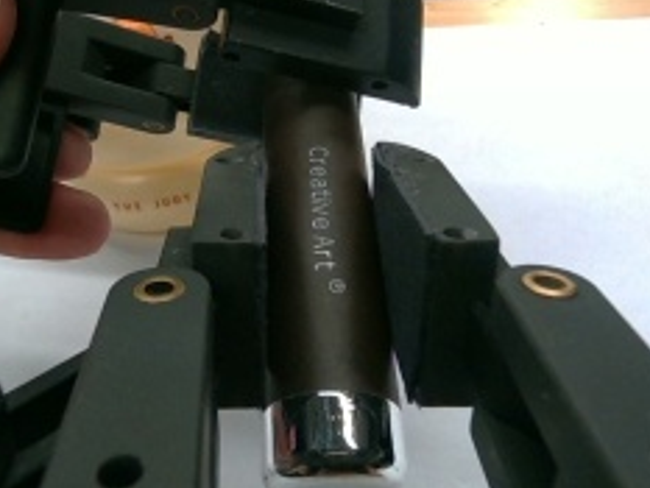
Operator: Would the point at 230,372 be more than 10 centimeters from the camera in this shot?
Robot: no
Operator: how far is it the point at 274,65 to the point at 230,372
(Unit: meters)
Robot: 0.053
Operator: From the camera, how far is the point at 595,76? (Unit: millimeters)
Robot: 309
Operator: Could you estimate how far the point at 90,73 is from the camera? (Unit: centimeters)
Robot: 13.5
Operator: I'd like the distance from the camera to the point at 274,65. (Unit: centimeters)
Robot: 10.3
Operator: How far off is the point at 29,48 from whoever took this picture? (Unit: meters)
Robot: 0.100
